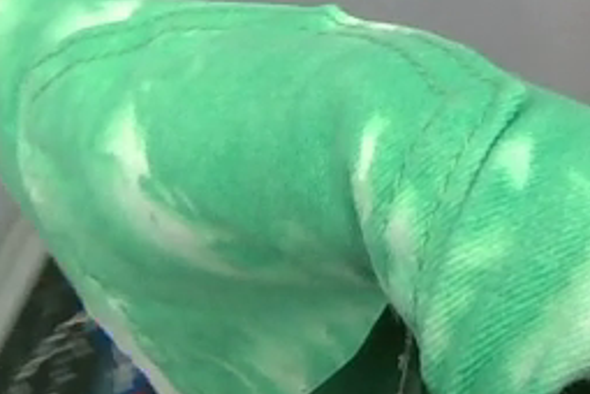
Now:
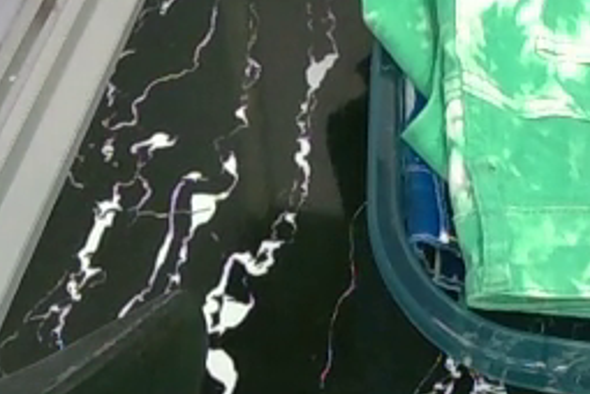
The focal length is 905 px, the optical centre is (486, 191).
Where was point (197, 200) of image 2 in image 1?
out of view
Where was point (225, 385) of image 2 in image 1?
out of view
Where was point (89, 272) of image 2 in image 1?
out of view
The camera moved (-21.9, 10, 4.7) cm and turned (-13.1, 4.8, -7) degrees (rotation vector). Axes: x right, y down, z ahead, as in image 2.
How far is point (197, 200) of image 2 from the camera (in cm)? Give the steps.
Match in image 1: out of view, so can't triangulate
Depth by eye ≈ 47.7 cm
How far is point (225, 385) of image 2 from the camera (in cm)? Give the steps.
Match in image 1: out of view, so can't triangulate
Depth by eye ≈ 43.2 cm
